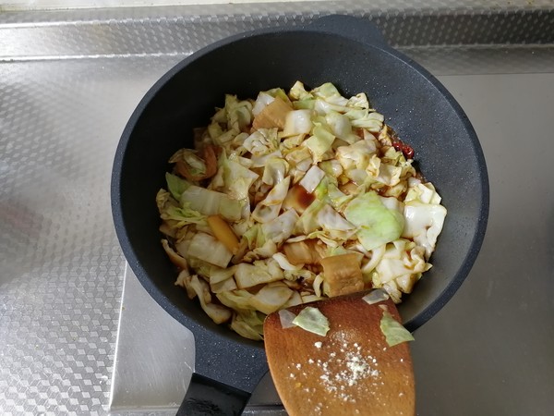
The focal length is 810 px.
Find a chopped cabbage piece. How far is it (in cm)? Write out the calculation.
Pixel: (374, 220)
Endpoints: (351, 201), (394, 239)
Size in the image = √((394 - 351)² + (239 - 201)²) = 57 px
Real size ≈ 4.6 cm
Distance = focal length · real size / size in the image = 810 · 4.6 / 57 = 65.4 cm
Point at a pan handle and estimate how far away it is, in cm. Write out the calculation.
Pixel: (350, 29)
Endpoints: (312, 21), (384, 38)
Size in the image = √((384 - 312)² + (38 - 21)²) = 74 px
Real size ≈ 5.8 cm
Distance = focal length · real size / size in the image = 810 · 5.8 / 74 = 63.5 cm
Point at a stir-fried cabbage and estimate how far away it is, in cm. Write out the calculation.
Pixel: (295, 206)
Endpoints: (162, 223), (436, 192)
Size in the image = √((436 - 162)² + (223 - 192)²) = 276 px
Real size ≈ 22.1 cm
Distance = focal length · real size / size in the image = 810 · 22.1 / 276 = 64.9 cm
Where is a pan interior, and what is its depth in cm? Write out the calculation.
Pixel: (315, 69)
Endpoints: (121, 147), (478, 150)
Size in the image = √((478 - 121)² + (150 - 147)²) = 357 px
Real size ≈ 27.9 cm
Distance = focal length · real size / size in the image = 810 · 27.9 / 357 = 63.3 cm
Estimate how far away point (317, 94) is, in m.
0.682
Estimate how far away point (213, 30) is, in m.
0.773
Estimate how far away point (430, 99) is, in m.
0.629
